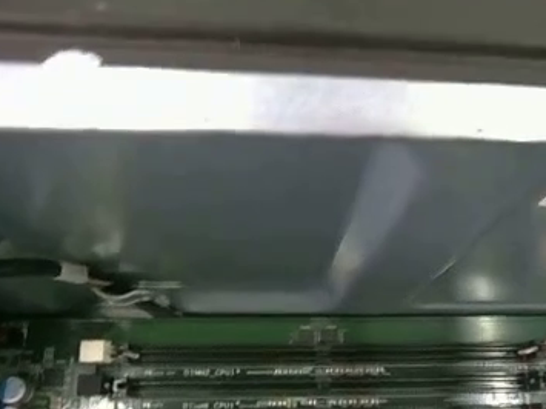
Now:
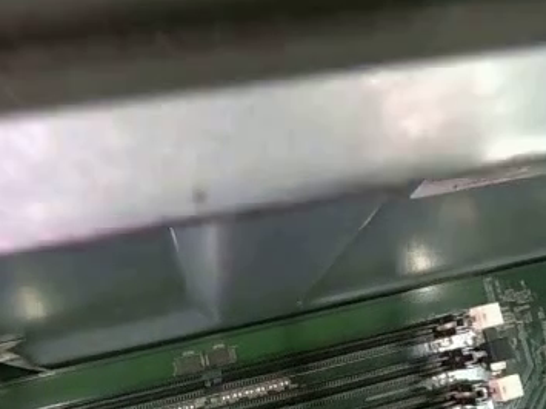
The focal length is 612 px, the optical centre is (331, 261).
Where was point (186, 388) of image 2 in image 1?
[300, 354]
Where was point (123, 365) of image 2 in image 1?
[253, 325]
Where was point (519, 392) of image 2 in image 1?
out of view
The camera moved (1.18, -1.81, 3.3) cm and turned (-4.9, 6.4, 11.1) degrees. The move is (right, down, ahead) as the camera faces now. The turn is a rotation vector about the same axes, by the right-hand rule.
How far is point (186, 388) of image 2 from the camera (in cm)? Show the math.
Match in image 1: (300, 354)
Lens distortion: small
Without the rotation = (300, 354) rotated by (4.9, -6.4, -11.1) degrees = (245, 313)
Parallax in y = 313 - 388 = -75 px
Pixels from centre = 313 - 261 = 52 px
Depth = (focal length * move down - pixels from centre * move ahead) / parallax = (612 * (-1.81) - 52 * 3.3) / (-75) = (-1107.72 - 171.6) / (-75) = -1279.32 / (-75) = 17.1 cm
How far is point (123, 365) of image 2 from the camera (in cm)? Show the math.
Match in image 1: (253, 325)
Lens distortion: small
Without the rotation = (253, 325) rotated by (4.9, -6.4, -11.1) degrees = (192, 294)
Parallax in y = 294 - 365 = -71 px
Pixels from centre = 294 - 261 = 33 px
Depth = (focal length * move down - pixels from centre * move ahead) / parallax = (612 * (-1.81) - 33 * 3.3) / (-71) = (-1107.72 - 108.9) / (-71) = -1216.62 / (-71) = 17.1 cm
